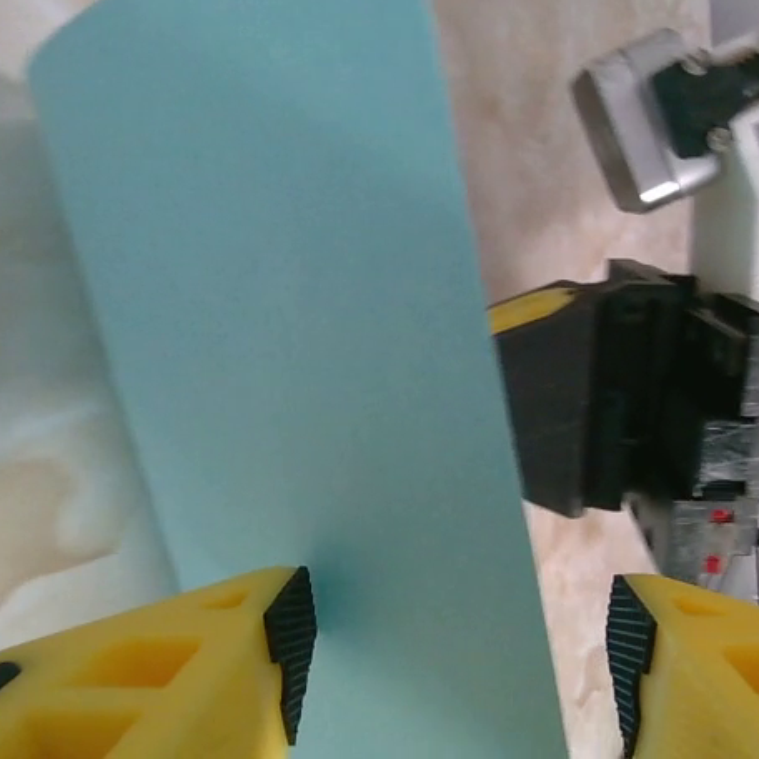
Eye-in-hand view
[request] Aligning with the thin turquoise-blue paper sheet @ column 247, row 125. Lateral correction? Vertical correction in cm? Positive means left and down.
[reply] [+2.9, -6.3]
[request] how far away is the thin turquoise-blue paper sheet from the camera in this shot
(Unit: cm)
[reply] 8.6
